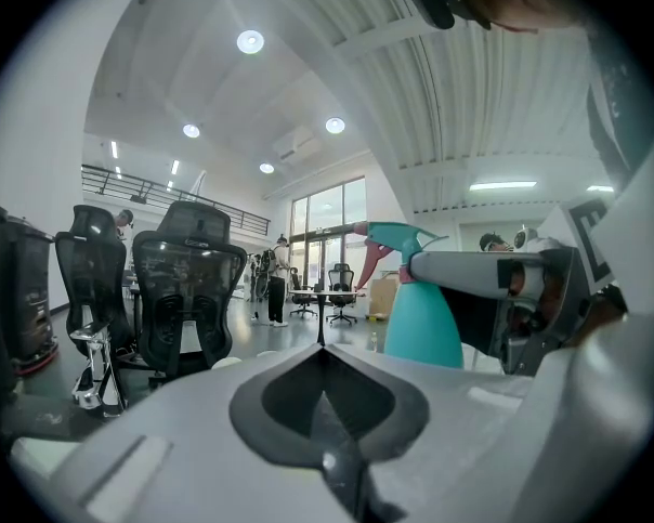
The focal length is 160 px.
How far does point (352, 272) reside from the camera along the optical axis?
10.893 feet

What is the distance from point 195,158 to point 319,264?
5837 mm

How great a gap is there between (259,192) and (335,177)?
330.7 centimetres

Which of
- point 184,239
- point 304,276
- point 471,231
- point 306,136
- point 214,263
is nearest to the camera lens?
point 184,239

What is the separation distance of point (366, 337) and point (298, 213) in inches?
208.45

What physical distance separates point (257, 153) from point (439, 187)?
5.798 m

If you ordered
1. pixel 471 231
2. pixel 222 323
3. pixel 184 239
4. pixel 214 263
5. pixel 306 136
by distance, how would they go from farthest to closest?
pixel 306 136 > pixel 471 231 > pixel 222 323 > pixel 214 263 > pixel 184 239

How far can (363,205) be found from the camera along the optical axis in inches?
190.19

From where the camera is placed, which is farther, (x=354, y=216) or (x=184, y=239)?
(x=354, y=216)

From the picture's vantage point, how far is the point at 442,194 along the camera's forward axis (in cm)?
277.4

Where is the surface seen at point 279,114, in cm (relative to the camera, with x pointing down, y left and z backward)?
(-424.0, 131.1, -363.5)

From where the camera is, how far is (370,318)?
3735 mm

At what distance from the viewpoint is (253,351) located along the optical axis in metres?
1.662

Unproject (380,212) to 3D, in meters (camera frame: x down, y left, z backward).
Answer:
(-1.326, -1.461, -4.248)

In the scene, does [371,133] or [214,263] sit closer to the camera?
[214,263]

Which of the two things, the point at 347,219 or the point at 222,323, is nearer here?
the point at 222,323

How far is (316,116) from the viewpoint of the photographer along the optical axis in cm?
349.9

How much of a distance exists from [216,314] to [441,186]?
3.655m

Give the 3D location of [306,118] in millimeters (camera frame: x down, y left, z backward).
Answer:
(-3884, 510, -3576)

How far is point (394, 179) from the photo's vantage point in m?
2.164

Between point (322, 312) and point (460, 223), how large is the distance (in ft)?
12.511

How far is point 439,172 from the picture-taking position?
6.412ft

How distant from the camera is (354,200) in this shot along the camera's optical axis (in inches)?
197.96
